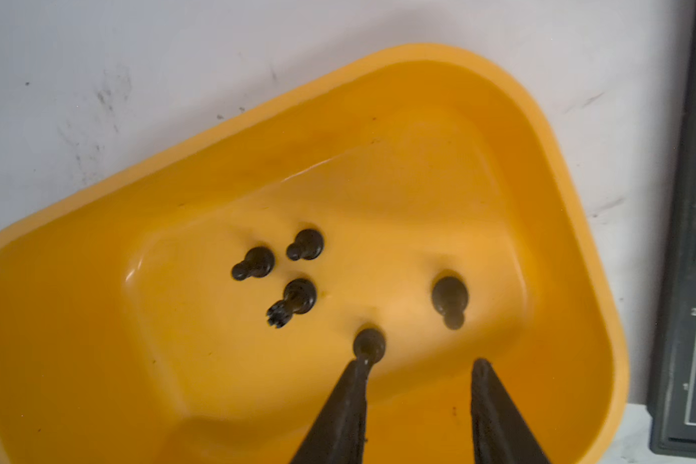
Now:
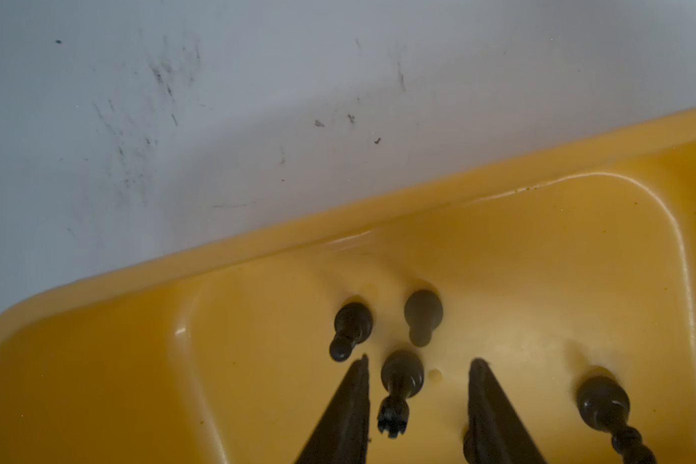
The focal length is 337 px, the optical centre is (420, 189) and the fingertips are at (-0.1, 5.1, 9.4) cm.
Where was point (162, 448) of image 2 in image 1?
[121, 377]
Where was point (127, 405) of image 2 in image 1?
[88, 337]
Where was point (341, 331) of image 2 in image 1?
[245, 261]
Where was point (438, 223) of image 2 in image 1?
[313, 177]
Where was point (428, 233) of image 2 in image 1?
[306, 186]
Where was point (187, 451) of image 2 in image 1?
[144, 385]
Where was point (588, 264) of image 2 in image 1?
[424, 192]
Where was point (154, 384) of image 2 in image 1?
[111, 325]
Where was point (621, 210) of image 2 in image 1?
[441, 149]
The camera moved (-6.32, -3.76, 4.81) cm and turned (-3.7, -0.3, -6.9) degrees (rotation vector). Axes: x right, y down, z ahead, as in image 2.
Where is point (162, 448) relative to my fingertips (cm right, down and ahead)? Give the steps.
Match in image 1: (121, 377)
Lens distortion: small
Without the rotation = (121, 377) rotated by (3.7, 0.3, 6.9) degrees = (114, 313)
Shift in y = 313 - 448 = -135 px
Pixels from centre = 313 - 189 = 124 px
Depth = (focal length × move down - pixels from centre × move ahead) / shift = (337 × (-3.76) - 124 × 4.81) / (-135) = (-1267.12 - 596.44) / (-135) = -1863.56 / (-135) = 13.8 cm
Right of the camera ≈ -10.6 cm
Down from the camera ≈ 9.9 cm
From the fingertips = (right, down, depth) - fingertips = (-10.6, 9.9, 13.8) - (-0.1, 5.1, 9.4) = (-10.5, 4.8, 4.4) cm
Between the fingers? no
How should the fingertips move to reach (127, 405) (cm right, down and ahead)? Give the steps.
Match in image 1: (88, 337)
Lens distortion: small
Without the rotation = (88, 337) rotated by (3.7, 0.3, 6.9) degrees = (85, 272)
Shift in y = 272 - 405 = -133 px
Pixels from centre = 272 - 189 = 83 px
Depth = (focal length × move down - pixels from centre × move ahead) / shift = (337 × (-3.76) - 83 × 4.81) / (-133) = (-1267.12 - 399.23) / (-133) = -1666.35 / (-133) = 12.5 cm
Right of the camera ≈ -10.9 cm
Down from the camera ≈ 7.5 cm
From the fingertips = (right, down, depth) - fingertips = (-10.9, 7.5, 12.5) - (-0.1, 5.1, 9.4) = (-10.8, 2.4, 3.1) cm
Between the fingers? no
